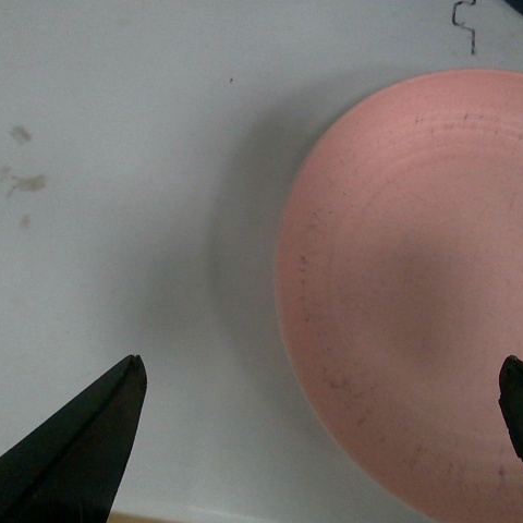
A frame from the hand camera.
The left/right displacement of the pink plate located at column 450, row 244 relative to the tool tip is 3.4 in right.
The forward distance from the fingertips along the gripper's axis to the pink plate is 5.1 in.
